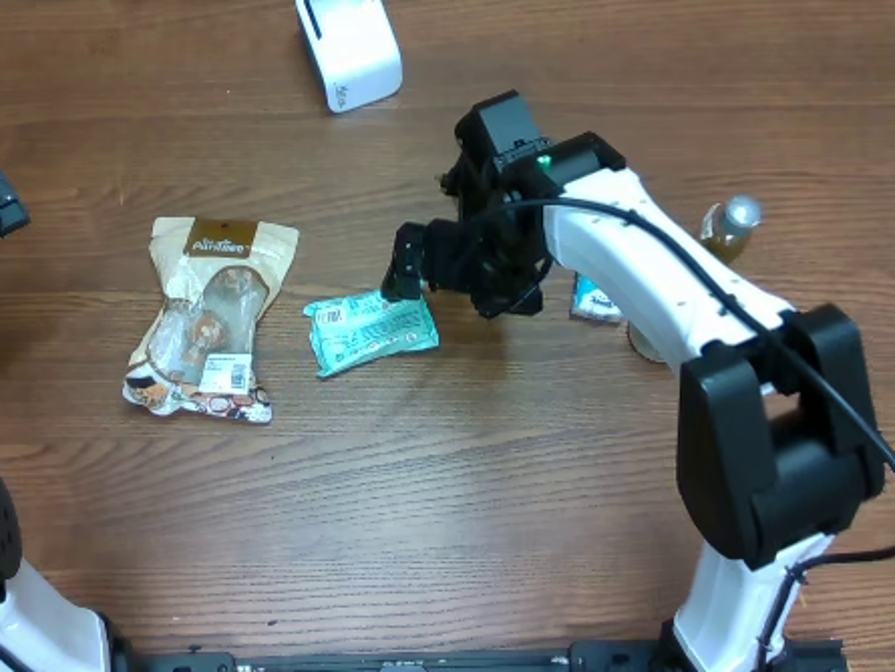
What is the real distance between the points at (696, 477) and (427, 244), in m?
0.344
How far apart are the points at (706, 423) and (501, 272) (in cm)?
30.1
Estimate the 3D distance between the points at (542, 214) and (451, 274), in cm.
16.9
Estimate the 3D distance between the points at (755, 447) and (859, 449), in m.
0.064
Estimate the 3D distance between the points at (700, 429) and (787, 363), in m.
0.067
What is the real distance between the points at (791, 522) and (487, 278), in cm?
33.9
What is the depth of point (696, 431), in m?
0.491
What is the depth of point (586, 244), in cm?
59.2
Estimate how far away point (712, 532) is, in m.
0.521
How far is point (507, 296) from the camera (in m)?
0.796
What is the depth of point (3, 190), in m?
0.719
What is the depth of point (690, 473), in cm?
52.0
